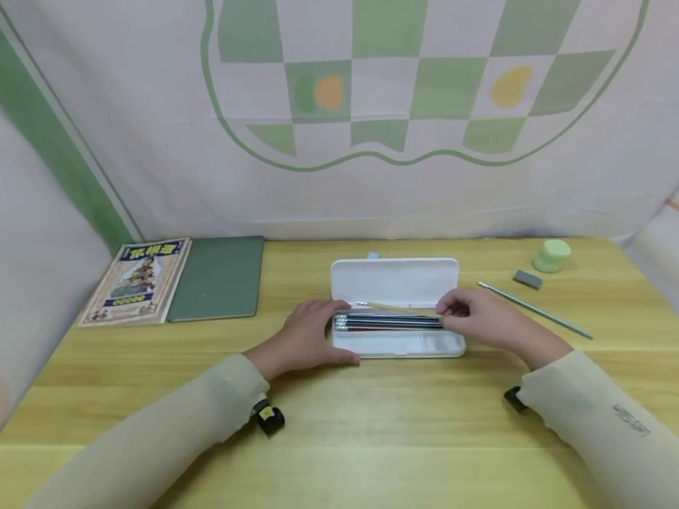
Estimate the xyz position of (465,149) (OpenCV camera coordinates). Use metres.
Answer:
(0.191, -0.177, 0.512)

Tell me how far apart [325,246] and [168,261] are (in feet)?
0.998

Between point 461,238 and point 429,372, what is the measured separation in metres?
0.333

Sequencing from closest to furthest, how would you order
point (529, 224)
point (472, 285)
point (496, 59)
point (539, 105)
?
point (496, 59)
point (539, 105)
point (472, 285)
point (529, 224)

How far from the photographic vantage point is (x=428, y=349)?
1.679 feet

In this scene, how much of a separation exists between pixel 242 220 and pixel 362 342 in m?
0.345

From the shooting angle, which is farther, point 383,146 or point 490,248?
point 490,248

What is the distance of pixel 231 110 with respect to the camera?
47.0cm

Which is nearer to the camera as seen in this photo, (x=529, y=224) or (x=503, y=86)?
(x=503, y=86)

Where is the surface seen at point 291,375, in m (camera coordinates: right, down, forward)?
(-0.071, 0.196, 0.492)

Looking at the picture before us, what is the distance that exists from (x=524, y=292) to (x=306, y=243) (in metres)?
0.420

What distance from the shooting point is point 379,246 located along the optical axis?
0.692 metres

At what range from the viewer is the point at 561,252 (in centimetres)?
59.0

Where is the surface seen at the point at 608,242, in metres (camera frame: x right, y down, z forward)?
(0.524, -0.025, 0.659)

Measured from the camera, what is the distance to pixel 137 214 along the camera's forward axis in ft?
2.131

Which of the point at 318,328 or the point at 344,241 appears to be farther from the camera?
the point at 344,241

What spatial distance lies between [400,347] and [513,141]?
1.265 ft

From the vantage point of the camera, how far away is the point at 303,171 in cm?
56.1

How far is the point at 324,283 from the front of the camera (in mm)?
627

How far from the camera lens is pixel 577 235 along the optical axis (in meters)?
0.660

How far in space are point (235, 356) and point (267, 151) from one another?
335mm

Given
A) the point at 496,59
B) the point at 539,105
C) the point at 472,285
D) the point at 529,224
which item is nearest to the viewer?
the point at 496,59

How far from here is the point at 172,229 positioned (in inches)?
26.71
